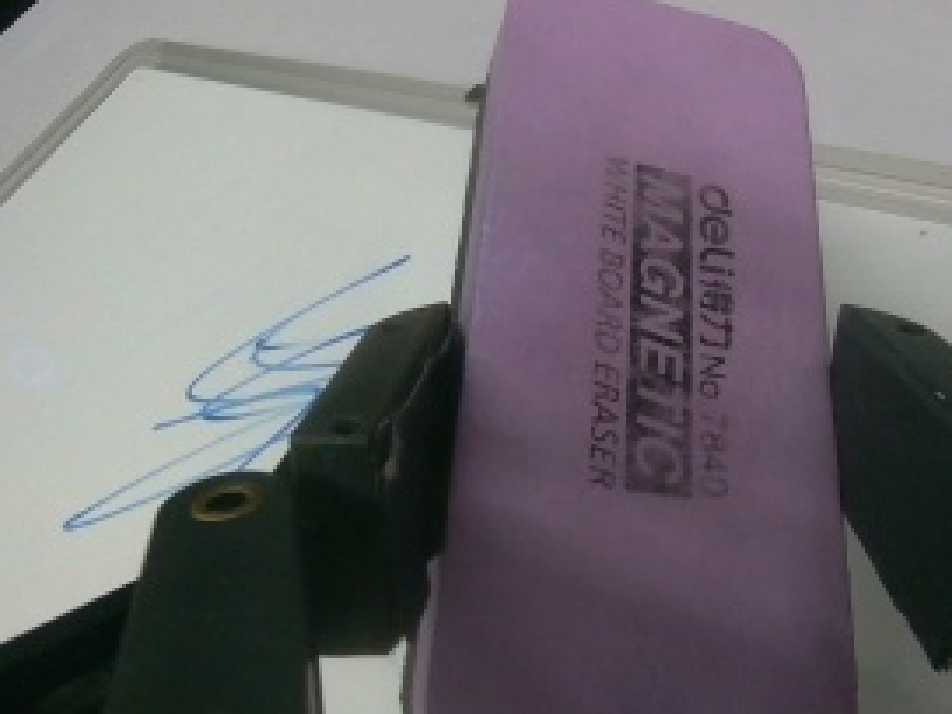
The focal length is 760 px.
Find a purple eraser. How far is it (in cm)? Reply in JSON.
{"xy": [635, 624], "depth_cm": 8.0}
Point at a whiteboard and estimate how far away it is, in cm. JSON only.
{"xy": [99, 351], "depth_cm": 25.9}
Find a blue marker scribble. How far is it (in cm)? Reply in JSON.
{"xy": [250, 393], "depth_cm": 22.7}
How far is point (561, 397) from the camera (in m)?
0.087
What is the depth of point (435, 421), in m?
0.083
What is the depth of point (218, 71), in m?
0.332
